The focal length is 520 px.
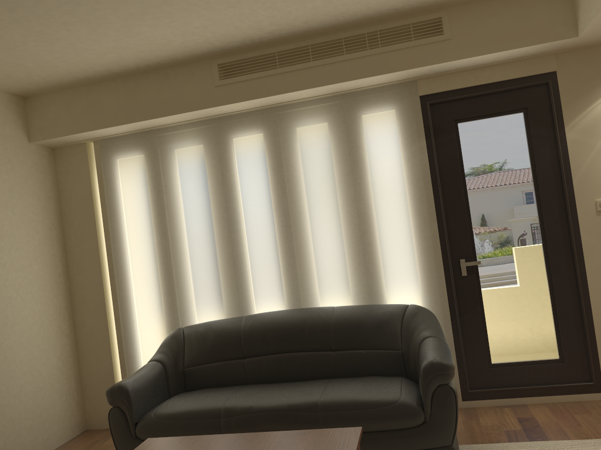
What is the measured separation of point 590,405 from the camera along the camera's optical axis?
376 cm

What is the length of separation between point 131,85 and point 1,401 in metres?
2.64

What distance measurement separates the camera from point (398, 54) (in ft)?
12.6

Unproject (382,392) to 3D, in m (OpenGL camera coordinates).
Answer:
(0.51, -1.04, -3.23)

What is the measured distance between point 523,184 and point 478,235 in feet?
1.69

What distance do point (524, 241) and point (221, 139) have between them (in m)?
2.58

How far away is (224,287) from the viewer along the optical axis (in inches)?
175

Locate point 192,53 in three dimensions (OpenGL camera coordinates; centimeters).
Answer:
(-83, 133, -402)

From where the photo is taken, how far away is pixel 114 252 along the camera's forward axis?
465 cm

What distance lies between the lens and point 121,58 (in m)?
3.95

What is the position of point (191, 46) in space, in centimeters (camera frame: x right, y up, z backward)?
(-82, 133, -389)

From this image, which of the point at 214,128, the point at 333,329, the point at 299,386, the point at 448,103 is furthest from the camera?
the point at 214,128

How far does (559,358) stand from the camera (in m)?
3.93

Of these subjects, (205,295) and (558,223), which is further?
(205,295)

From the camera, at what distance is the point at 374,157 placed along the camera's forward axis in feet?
13.7

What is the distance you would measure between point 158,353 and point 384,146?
2451 mm

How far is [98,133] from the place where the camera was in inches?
178

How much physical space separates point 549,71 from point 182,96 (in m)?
2.84

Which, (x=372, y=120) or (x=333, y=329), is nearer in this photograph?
(x=333, y=329)

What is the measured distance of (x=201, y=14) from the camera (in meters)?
3.40

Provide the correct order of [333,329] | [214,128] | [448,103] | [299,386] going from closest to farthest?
1. [299,386]
2. [333,329]
3. [448,103]
4. [214,128]

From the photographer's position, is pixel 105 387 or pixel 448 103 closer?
pixel 448 103

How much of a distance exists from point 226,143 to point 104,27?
1360 millimetres
